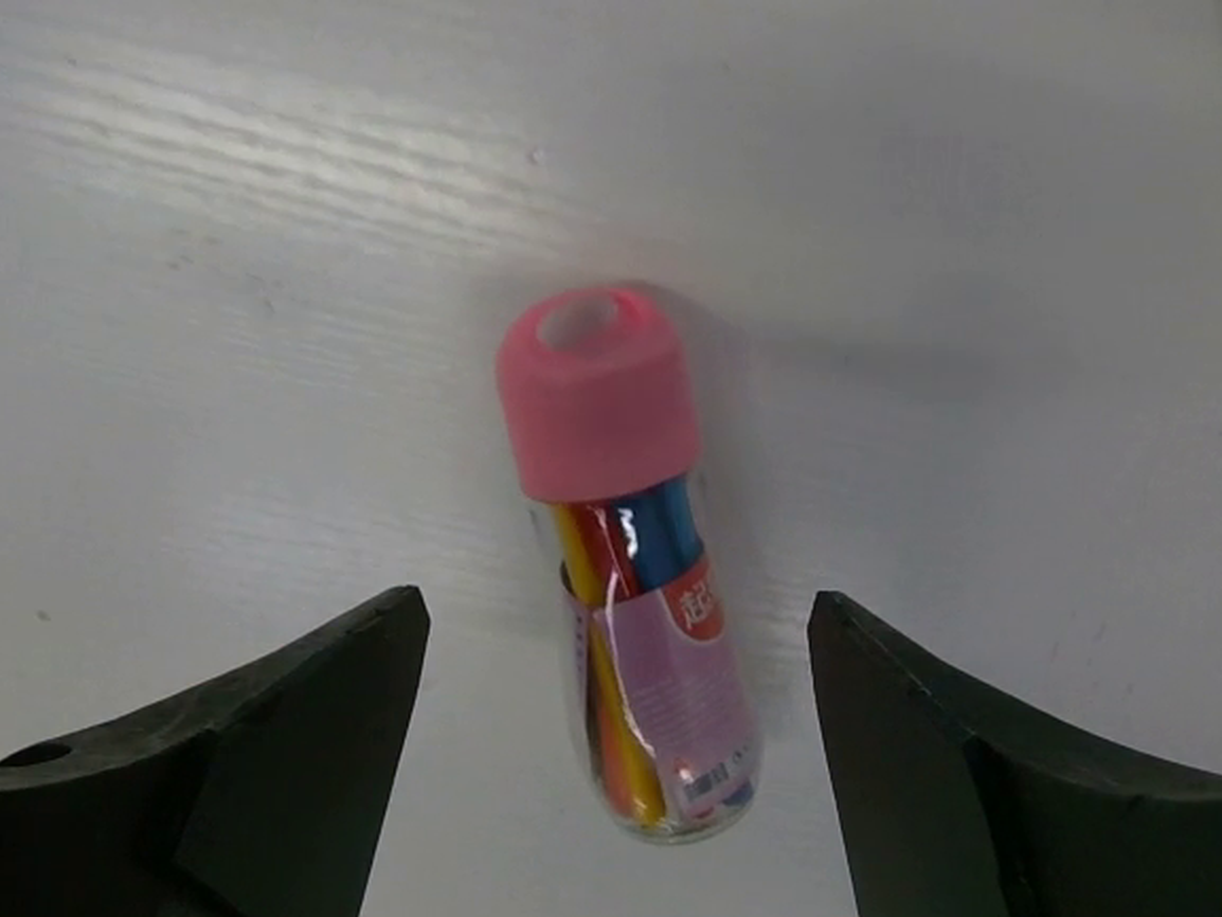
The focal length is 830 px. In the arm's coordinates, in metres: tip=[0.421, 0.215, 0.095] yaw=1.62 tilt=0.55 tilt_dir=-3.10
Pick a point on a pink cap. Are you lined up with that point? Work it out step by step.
Pink cap: at (591, 371)
Spot straight below the gripper: (619, 532)
Gap right in the picture ≈ -0.005 m
Gap up in the picture ≈ 0.036 m
Picture right, in the arm's axes = (cos(yaw), sin(yaw)) = (cos(1.62), sin(1.62)) = (-0.049, 0.999)
Picture up, in the arm's axes = (-sin(yaw), cos(yaw)) = (-0.999, -0.049)
Move = gap right × picture right + gap up × picture up = -0.005 × (-0.049, 0.999) + 0.036 × (-0.999, -0.049) = (-0.036, -0.007) m
Goal = tip + move = (0.421, 0.215) + (-0.036, -0.007) = (0.385, 0.208) m
Distance to move = √((-0.036)² + (-0.007)²) = 0.037 m
Lined up (within 0.02 m)? 0.037 ≥ 0.02, so no
